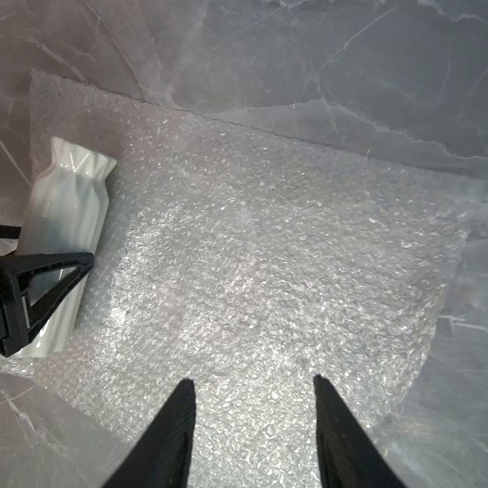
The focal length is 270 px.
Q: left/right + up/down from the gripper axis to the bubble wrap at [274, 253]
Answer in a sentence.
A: Move the gripper 0.6 inches to the right and 1.0 inches down.
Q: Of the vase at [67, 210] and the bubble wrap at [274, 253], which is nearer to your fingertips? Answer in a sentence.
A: Go with the bubble wrap.
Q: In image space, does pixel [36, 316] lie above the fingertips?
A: Yes.
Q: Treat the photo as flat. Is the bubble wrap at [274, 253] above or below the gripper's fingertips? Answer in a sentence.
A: In the photo, the bubble wrap at [274, 253] is above the gripper's fingertips.
